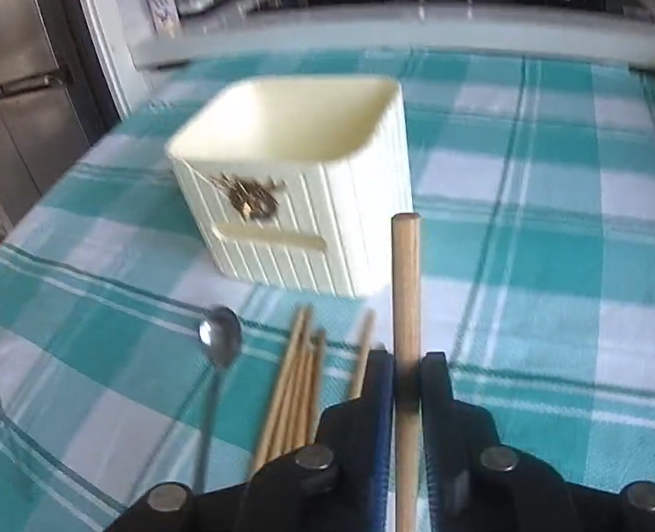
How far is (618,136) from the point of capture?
1.465 feet

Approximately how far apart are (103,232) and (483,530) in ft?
1.696

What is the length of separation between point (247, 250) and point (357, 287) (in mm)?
89

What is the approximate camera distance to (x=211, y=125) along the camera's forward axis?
14.71 inches

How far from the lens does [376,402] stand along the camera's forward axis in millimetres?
102

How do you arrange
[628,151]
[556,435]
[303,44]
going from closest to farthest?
[556,435]
[628,151]
[303,44]

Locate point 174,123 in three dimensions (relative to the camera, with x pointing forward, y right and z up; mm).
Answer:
(658, -231, 204)

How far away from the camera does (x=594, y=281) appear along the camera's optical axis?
325 millimetres

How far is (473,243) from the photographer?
0.380m

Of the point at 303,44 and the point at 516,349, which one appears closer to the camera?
the point at 516,349

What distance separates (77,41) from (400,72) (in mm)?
679

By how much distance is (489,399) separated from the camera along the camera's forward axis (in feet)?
0.929

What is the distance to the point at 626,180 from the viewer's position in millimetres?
394

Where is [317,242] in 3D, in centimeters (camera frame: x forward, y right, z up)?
(33.2, -0.7, 1.6)

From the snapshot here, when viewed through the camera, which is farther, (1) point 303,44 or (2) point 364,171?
(1) point 303,44

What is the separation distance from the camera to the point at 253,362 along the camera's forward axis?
34.3 centimetres

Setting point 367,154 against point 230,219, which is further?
point 230,219

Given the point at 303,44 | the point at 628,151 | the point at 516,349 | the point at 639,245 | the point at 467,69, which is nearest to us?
the point at 516,349

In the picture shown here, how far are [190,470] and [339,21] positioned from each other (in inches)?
26.64

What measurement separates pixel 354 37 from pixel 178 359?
1.882 feet

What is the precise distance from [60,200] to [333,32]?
48.7cm

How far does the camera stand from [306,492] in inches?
2.99

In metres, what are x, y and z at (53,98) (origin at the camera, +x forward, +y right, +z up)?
(0.974, -0.687, 0.387)
